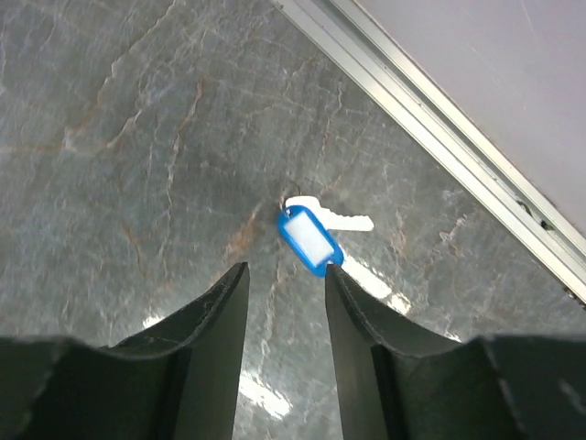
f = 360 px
Between the surface at (552, 410) and the surface at (349, 231), the one closer to the camera is the surface at (552, 410).
From where the picture was taken, the surface at (126, 230) is about 193 mm away.
When the surface at (212, 338) and the surface at (464, 82) are compared by distance to the camera, the closer is the surface at (212, 338).
Along the camera's viewing axis, the surface at (257, 297) is 208 mm out.
From the lens, the surface at (172, 83) is about 187 mm away.
